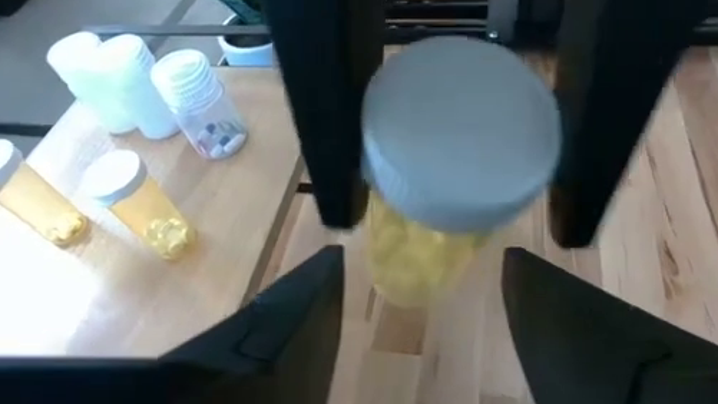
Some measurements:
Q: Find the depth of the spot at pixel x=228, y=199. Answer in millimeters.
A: Maybe 271 mm.
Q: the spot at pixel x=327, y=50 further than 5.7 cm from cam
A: yes
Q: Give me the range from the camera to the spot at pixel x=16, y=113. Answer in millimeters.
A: Close to 2181 mm.
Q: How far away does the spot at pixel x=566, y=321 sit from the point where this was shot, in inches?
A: Around 2.9 in.
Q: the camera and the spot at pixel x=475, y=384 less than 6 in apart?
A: no
